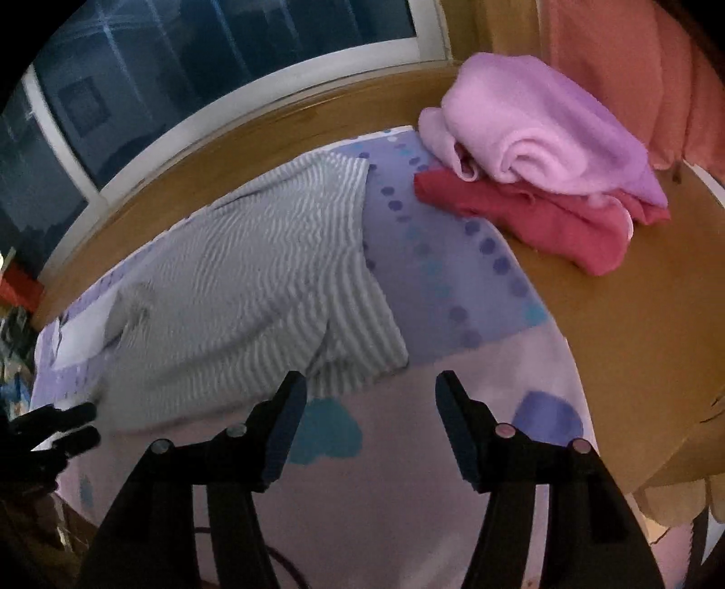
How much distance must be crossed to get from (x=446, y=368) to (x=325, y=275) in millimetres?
107

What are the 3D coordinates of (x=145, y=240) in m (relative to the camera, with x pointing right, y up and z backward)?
(-0.338, 0.098, -0.327)

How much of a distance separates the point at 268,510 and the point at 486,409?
12.7cm

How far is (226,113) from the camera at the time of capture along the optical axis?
1.017 ft

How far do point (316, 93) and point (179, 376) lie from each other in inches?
13.51

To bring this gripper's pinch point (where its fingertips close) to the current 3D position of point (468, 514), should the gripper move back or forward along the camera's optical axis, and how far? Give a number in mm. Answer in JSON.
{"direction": "back", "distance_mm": 35}

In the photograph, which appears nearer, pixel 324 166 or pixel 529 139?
pixel 529 139

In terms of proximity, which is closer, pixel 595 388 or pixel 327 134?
pixel 595 388

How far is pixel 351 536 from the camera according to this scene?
3.97 inches

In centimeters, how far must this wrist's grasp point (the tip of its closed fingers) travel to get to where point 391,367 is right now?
2.3

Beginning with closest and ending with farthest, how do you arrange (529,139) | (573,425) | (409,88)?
(573,425) → (529,139) → (409,88)

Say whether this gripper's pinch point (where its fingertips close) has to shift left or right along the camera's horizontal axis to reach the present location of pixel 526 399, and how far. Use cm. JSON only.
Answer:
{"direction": "right", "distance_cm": 8.1}

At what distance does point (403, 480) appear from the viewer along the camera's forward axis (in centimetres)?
11.3

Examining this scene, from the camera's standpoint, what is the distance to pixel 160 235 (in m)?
0.328

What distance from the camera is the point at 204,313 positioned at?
21.2 centimetres

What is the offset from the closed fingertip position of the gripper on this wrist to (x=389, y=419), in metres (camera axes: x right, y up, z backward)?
(0.012, -0.022, -0.003)

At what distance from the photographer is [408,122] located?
29.0 cm

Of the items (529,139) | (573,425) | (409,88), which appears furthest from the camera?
(409,88)

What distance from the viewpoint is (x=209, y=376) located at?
176 millimetres

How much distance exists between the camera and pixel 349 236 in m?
0.214

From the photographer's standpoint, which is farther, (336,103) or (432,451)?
(336,103)

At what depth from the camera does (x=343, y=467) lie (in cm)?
12.3

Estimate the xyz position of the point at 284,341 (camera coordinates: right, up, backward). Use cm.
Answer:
(-5.1, -2.4, -17.6)

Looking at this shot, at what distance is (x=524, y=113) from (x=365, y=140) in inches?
8.11

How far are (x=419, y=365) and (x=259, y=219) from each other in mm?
218

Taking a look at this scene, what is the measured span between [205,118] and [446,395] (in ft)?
1.537

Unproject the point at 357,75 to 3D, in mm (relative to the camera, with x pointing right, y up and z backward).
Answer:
(-7, 320, -294)
